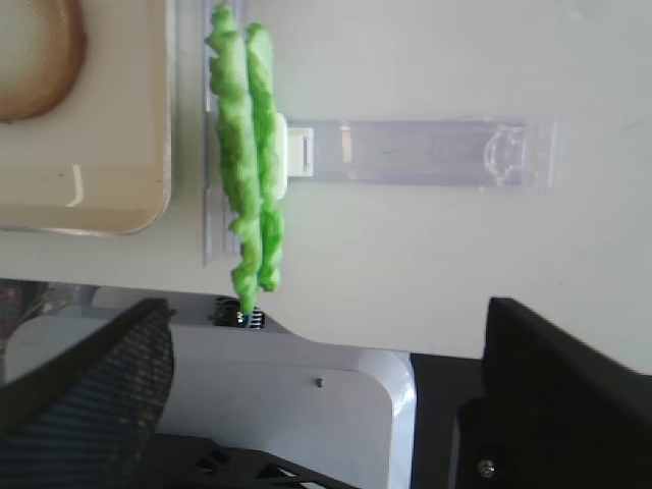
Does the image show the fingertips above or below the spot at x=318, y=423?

above

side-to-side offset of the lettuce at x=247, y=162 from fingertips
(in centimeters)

left by 2.5

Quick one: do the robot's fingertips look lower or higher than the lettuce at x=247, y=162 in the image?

lower

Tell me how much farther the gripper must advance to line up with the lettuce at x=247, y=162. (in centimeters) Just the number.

4.6

